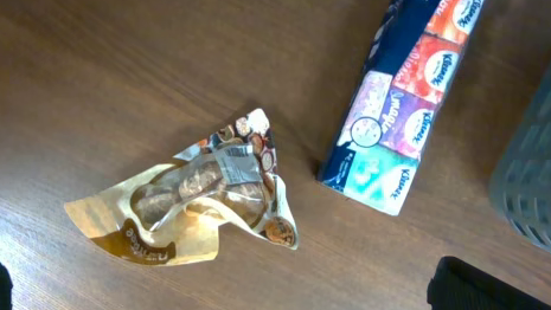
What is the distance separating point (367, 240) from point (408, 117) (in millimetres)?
135

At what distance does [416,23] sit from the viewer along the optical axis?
0.348 meters

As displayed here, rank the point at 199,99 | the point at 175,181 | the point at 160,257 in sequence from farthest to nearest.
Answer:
the point at 199,99 > the point at 175,181 > the point at 160,257

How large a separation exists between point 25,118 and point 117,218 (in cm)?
15.2

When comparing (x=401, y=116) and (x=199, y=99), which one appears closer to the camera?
(x=401, y=116)

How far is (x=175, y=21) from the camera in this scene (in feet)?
1.292

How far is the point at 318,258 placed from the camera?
15.91 inches

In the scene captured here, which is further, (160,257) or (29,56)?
(29,56)

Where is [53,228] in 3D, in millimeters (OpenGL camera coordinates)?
(-236, -79, -389)

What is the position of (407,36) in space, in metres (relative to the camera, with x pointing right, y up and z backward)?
(0.115, 0.105, -0.349)

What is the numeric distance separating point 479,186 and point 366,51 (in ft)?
0.587

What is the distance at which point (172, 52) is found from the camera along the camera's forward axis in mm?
394

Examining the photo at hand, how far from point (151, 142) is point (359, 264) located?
25.0 centimetres

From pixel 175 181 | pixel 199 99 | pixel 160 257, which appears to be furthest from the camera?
pixel 199 99

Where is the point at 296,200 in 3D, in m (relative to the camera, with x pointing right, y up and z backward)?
(0.021, -0.047, -0.402)

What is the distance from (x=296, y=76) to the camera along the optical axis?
15.78 inches

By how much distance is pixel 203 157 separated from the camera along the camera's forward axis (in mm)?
378

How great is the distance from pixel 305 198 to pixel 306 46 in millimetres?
157

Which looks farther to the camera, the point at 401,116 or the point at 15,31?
the point at 15,31

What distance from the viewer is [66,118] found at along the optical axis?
38.8cm

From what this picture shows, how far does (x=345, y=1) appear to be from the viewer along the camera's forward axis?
40.3cm

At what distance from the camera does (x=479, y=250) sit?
0.412 meters

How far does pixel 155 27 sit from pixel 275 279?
0.958ft
